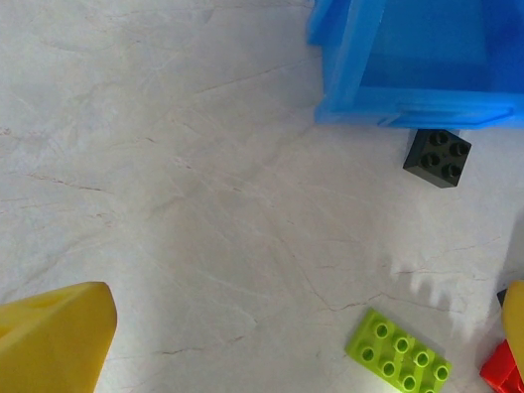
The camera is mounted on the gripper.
**Question:** Operator question: how far should I jog the arm left/right and up/down to center on the lime-green brick near <382, 347>? Answer in a sentence.
**Answer:** The horizontal and vertical correction to target the lime-green brick near <382, 347> is 47mm to the right and 136mm down.

